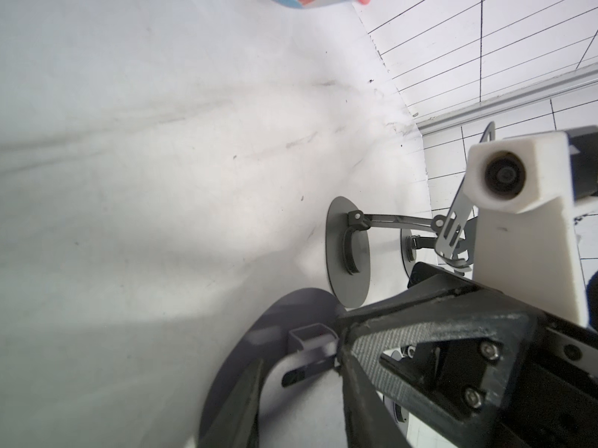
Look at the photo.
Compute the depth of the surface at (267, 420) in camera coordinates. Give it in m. I'd say 0.079 m.
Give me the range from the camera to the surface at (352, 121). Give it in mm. Looks like 246 mm.
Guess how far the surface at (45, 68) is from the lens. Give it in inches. 2.4 in from the camera.
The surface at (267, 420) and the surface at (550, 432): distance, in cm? It's about 11.6 cm.
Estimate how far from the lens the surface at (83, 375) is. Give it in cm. 6.0 cm, roughly.
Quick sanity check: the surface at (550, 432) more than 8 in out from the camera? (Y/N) N
